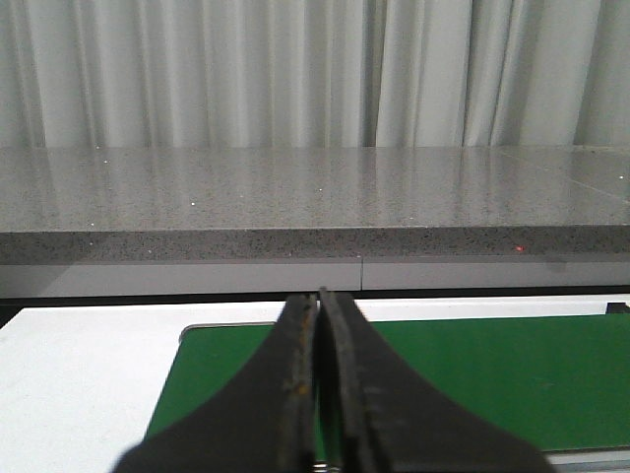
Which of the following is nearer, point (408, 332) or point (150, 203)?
point (408, 332)

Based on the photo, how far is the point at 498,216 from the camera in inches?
24.46

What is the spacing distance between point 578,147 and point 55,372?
1.177 meters

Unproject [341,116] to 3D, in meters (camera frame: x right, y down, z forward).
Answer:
(0.060, -0.233, 1.151)

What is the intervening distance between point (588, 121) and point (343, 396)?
133.7 cm

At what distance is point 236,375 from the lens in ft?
0.262

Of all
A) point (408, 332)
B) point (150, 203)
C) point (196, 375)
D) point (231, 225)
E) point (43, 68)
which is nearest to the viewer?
point (196, 375)

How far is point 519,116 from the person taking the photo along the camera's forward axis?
118.6 cm

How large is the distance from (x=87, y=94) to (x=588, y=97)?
1.172 meters

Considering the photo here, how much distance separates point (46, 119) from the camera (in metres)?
1.112

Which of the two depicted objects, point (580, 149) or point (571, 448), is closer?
point (571, 448)

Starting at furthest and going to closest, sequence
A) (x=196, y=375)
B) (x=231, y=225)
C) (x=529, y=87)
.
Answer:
1. (x=529, y=87)
2. (x=231, y=225)
3. (x=196, y=375)

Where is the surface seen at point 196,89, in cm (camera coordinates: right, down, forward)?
(-27.3, -28.7, 110.6)

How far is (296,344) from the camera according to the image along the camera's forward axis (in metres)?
0.092

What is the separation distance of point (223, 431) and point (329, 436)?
0.046m

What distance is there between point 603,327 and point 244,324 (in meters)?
0.299

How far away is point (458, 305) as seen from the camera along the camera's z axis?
59.0 centimetres

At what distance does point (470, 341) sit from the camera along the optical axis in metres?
0.386

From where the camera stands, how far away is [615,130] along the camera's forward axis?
3.965ft

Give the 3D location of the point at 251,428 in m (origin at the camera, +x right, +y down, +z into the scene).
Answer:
(-0.008, 0.028, 0.063)

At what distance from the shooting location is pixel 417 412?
2.68 inches

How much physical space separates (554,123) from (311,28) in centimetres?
64.4

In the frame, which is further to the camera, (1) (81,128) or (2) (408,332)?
(1) (81,128)
